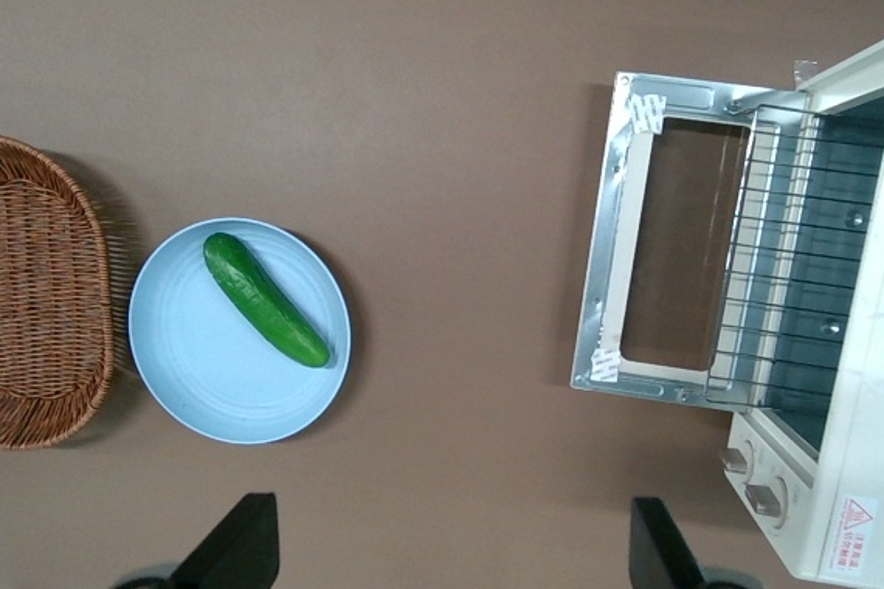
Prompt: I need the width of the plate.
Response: 22.4 cm

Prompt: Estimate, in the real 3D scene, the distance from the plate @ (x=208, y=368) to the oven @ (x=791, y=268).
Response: 57.3 cm

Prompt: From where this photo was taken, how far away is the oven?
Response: 51.9 cm

